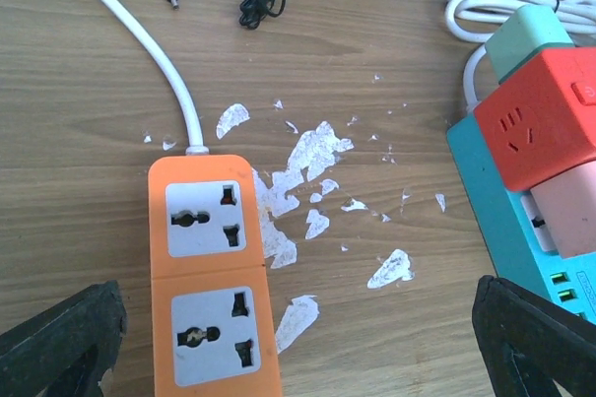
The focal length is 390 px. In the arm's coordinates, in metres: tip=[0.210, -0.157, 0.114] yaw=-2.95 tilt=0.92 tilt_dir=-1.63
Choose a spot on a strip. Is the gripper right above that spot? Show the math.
Strip: at (209, 272)
Where the gripper would land: (244, 324)
Gap right in the image ≈ -0.016 m
Gap up in the image ≈ 0.020 m
Image right, in the arm's axes = (cos(yaw), sin(yaw)) = (cos(-2.95), sin(-2.95)) = (-0.982, -0.190)
Image up, in the arm's axes = (-sin(yaw), cos(yaw)) = (0.190, -0.982)
Move = gap right · image right + gap up · image up = -0.016 · (-0.982, -0.190) + 0.020 · (0.190, -0.982) = (0.020, -0.017) m
Target = tip + move = (0.210, -0.157) + (0.020, -0.017) = (0.230, -0.174) m
Length of the move = √(0.020² + (-0.017)²) = 0.026 m
Lined up (within 0.02 m)? 0.026 ≥ 0.02, so no
